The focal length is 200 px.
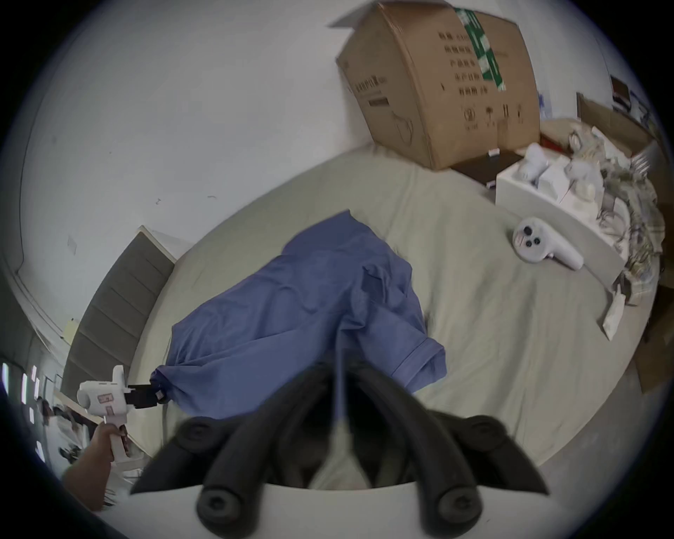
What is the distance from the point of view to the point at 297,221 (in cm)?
55.6

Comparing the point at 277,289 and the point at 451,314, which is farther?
the point at 277,289

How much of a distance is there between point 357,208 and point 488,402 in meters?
0.456

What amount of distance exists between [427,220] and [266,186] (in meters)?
0.914

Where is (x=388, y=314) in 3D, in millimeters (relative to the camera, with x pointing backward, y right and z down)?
(-224, 60, 53)

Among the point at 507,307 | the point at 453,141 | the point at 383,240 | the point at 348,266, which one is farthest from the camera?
the point at 453,141

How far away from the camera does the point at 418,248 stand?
312 millimetres

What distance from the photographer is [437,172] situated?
449mm

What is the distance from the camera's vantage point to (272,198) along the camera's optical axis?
84.3 centimetres

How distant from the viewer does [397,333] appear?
0.206 meters

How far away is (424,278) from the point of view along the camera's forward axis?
27.2cm

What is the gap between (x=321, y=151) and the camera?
2.981 ft

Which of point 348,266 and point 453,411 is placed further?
point 348,266

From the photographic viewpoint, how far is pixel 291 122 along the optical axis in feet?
2.558

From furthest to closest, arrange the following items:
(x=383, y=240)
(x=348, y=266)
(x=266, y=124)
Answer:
(x=266, y=124)
(x=383, y=240)
(x=348, y=266)

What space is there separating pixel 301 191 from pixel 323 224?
0.369 meters

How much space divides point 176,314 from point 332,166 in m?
0.869

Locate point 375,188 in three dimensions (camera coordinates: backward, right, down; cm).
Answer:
(-50.5, 10.4, -22.0)

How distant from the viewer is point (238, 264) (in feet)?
1.787

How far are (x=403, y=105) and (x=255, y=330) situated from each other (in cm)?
65.7

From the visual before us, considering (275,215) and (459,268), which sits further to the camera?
(275,215)

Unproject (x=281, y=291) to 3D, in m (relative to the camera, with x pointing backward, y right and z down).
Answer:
(-0.363, -0.104, 0.041)

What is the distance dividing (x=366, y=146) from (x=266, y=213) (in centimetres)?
58.4
